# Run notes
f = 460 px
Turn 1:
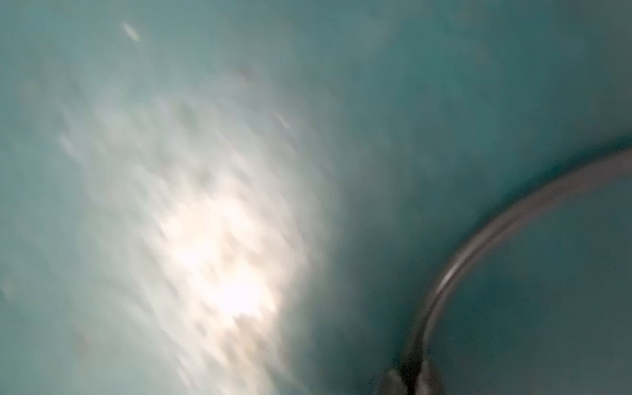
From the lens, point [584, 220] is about nine centimetres away.
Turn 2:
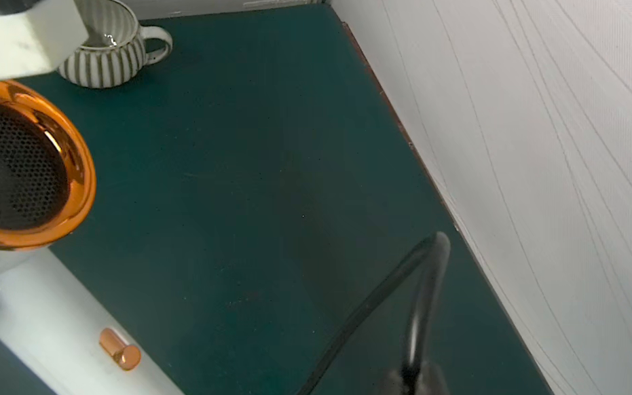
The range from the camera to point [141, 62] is sixty-five centimetres.
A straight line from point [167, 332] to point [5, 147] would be thirty-five centimetres long.
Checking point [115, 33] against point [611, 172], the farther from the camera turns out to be point [115, 33].
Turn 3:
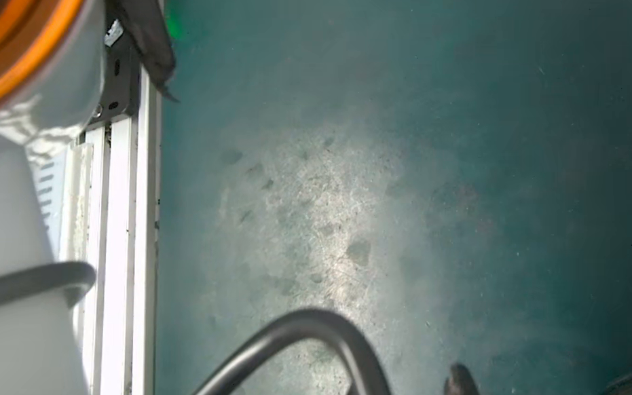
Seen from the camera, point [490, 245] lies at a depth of twenty-nine centimetres.
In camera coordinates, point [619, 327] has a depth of twenty-five centimetres.
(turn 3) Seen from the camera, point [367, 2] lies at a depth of thirty-seven centimetres.
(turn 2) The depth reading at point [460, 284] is sixty-five centimetres.
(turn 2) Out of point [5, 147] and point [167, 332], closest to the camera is point [5, 147].
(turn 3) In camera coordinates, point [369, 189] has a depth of thirty-four centimetres.
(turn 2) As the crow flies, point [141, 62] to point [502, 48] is forty-eight centimetres.
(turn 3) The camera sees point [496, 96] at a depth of thirty centimetres.
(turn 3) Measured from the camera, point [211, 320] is thirty-eight centimetres away.
